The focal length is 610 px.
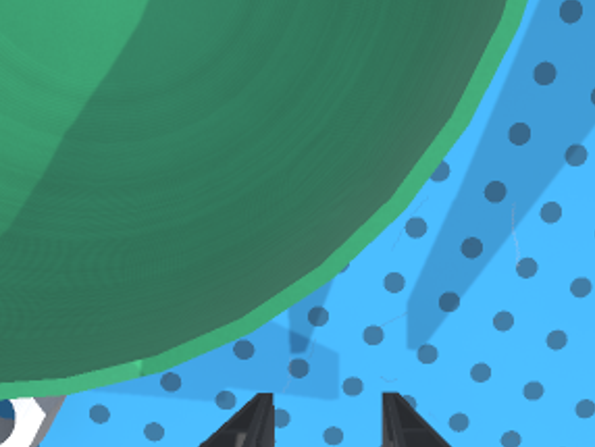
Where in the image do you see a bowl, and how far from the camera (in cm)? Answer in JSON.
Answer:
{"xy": [132, 84], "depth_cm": 16.9}

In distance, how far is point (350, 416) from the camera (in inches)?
7.37

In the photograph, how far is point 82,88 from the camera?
0.169m

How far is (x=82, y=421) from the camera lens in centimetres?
19.2

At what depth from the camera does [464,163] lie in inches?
6.76

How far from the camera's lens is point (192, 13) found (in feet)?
0.541

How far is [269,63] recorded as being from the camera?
0.160 metres

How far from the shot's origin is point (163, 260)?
0.451ft

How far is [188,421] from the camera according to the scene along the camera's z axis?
19.0 cm
